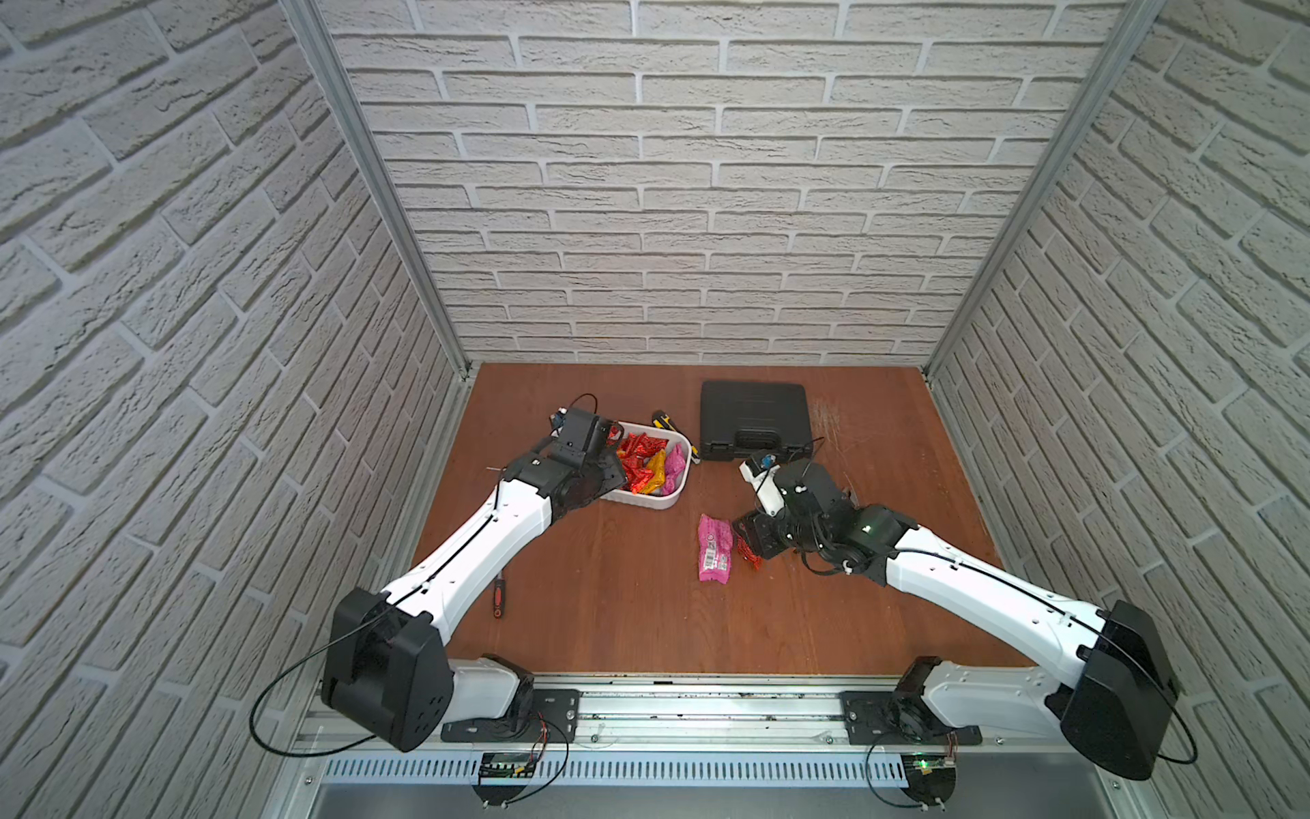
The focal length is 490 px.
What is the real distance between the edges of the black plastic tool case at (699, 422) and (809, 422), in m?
0.237
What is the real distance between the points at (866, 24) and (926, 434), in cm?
78.1
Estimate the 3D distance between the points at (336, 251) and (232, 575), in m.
0.498
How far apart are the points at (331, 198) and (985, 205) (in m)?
1.156
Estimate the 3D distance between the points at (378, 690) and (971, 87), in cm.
112.3
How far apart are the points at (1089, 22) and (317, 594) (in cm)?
145.1
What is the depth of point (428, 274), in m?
1.051
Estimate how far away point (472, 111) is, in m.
0.813
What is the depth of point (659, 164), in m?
0.888
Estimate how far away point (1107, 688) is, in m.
0.394
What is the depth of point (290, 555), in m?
0.714
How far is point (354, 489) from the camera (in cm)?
85.6
